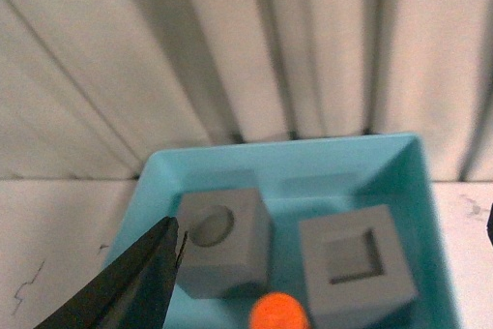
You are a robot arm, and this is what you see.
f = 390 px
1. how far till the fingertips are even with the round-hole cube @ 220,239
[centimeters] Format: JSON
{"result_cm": 20.0}
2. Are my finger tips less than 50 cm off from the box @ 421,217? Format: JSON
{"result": true}
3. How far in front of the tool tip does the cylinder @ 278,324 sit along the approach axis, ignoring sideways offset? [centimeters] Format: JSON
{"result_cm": 11.8}
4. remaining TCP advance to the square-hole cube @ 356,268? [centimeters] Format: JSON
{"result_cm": 15.7}
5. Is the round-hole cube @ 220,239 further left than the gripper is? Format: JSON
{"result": true}
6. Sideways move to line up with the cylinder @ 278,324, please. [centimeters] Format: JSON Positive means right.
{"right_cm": -1.5}
